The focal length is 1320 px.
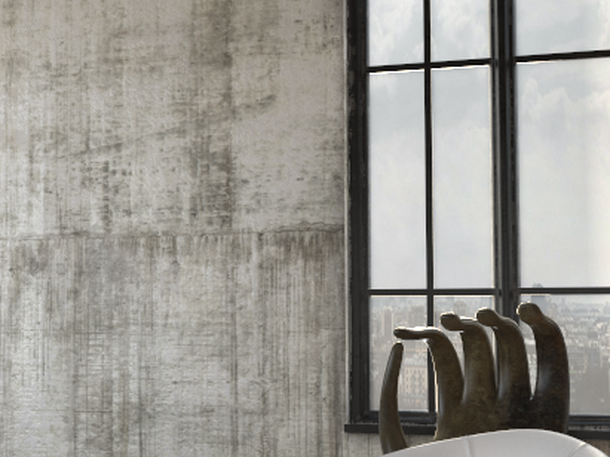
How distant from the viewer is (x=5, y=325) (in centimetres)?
642

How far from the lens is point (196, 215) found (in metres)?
6.24

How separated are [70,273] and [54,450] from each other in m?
0.86

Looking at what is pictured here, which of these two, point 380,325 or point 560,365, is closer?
point 560,365

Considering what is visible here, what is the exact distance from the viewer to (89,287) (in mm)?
6334

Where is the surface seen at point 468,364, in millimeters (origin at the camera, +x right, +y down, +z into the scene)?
(655, 553, 5468)

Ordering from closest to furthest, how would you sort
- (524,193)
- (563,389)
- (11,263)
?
(563,389), (524,193), (11,263)

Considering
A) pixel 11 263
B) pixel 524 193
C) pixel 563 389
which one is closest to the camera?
pixel 563 389

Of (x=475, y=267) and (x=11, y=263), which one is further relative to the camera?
(x=11, y=263)

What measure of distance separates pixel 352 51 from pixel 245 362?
1532mm

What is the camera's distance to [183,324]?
620cm

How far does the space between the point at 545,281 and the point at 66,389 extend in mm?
2299

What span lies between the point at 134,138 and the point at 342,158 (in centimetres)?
103

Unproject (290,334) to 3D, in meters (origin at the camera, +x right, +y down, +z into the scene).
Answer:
(-0.07, 0.49, 6.08)

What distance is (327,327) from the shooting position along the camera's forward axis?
6.04 metres

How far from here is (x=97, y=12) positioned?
21.2 feet

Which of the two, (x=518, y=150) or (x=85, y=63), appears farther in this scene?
(x=85, y=63)

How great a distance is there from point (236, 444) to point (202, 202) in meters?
1.15

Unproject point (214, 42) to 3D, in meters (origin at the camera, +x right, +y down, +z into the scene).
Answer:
(-0.43, -0.89, 6.29)

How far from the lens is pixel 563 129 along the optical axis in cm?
599

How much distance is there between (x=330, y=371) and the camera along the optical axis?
19.8ft

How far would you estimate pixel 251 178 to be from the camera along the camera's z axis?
6189mm

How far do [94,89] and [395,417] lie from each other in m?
2.26
